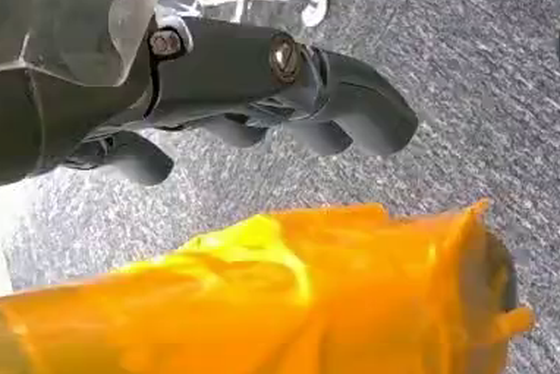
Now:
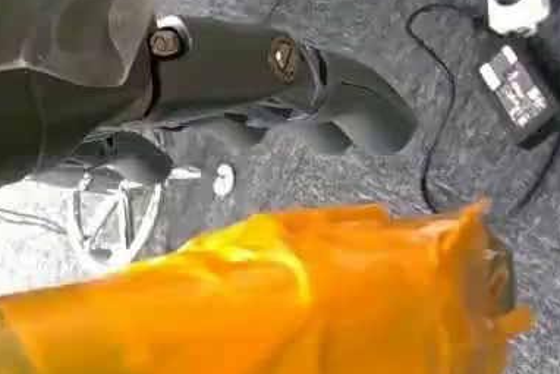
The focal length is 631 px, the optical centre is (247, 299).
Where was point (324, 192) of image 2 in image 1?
[435, 37]
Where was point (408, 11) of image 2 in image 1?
out of view
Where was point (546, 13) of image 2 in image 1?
out of view
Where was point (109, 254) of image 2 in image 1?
hidden
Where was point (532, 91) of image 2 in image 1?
out of view
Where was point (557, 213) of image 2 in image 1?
out of view
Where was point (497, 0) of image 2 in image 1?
out of view
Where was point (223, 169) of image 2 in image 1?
out of view
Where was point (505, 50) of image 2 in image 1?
out of view
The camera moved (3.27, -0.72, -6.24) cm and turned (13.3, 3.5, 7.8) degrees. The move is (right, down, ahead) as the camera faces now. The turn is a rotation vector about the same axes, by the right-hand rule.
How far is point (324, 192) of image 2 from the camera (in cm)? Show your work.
Same point in image 1: (435, 37)
Lens distortion: small
With the camera's turn undone = (435, 37) rotated by (-13.3, -3.5, -7.8) degrees = (358, 180)
Disparity in x = 358 - 324 = 34 px
Pixels from centre = 358 - 247 = 111 px
Depth = (focal length * move right - pixels from centre * move ahead) / disparity = (631 * 3.27 - 111 * (-6.24)) / 34 = (2063.37 - (-692.64)) / 34 = 2756.01 / 34 = 81.1 cm
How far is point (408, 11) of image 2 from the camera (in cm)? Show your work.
Same point in image 1: out of view, so can't triangulate
Depth ~ 71.6 cm
